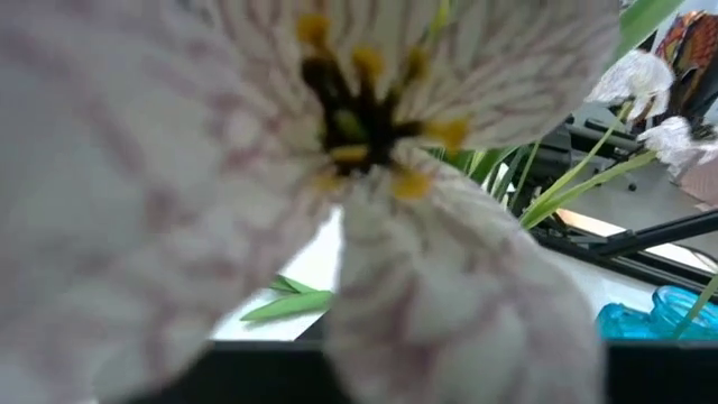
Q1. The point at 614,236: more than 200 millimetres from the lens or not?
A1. Yes

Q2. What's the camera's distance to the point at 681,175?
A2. ~3654 millimetres

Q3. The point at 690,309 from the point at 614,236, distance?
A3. ~309 millimetres

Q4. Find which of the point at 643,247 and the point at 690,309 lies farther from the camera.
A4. The point at 643,247

